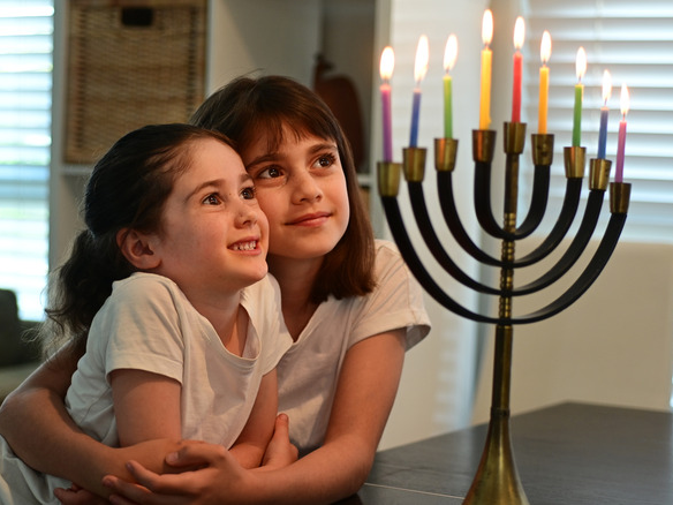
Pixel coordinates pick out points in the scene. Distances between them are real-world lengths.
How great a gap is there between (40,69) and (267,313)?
208 centimetres

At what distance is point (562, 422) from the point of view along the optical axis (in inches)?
61.7

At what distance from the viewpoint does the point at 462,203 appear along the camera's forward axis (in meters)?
2.48

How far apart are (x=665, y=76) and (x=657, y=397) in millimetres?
799

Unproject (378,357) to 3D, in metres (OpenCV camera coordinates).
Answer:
(0.05, 0.12, 1.21)

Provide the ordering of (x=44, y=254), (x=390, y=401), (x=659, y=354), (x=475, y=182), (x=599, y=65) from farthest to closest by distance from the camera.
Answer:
(x=44, y=254), (x=599, y=65), (x=659, y=354), (x=390, y=401), (x=475, y=182)

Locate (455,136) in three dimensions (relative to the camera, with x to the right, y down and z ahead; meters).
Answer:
(0.28, -0.27, 2.43)

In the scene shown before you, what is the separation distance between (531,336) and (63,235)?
1170 mm

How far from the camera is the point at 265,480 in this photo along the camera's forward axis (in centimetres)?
93

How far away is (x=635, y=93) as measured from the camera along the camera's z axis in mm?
2507

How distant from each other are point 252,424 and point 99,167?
31 centimetres

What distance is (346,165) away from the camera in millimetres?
1283

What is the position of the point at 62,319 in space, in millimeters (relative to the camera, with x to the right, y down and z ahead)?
(-302, 74, 1144)

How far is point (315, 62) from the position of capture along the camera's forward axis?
2721mm

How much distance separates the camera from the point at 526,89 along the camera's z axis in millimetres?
2628

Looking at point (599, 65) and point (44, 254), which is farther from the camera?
point (44, 254)

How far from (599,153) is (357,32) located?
1948 millimetres

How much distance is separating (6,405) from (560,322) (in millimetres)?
1428

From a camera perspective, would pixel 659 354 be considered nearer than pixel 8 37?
Yes

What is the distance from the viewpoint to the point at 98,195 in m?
1.06

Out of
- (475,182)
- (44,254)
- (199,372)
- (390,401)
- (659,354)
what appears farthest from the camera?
(44,254)

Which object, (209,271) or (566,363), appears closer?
(209,271)

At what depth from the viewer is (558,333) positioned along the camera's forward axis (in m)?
2.26
